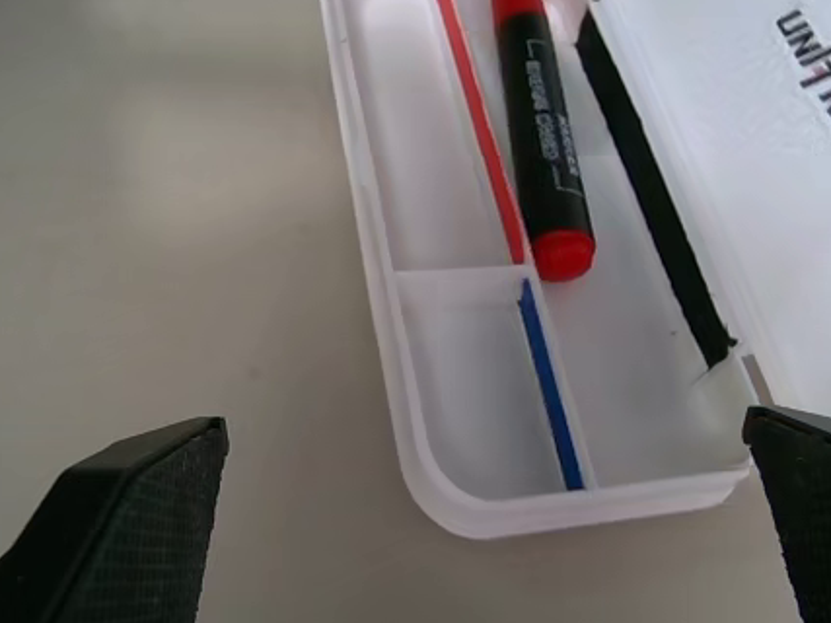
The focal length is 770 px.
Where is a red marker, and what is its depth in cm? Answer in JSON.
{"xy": [547, 183], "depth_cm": 20.5}
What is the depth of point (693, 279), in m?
0.21
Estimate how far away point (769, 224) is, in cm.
19.8
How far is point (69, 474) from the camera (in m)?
0.07
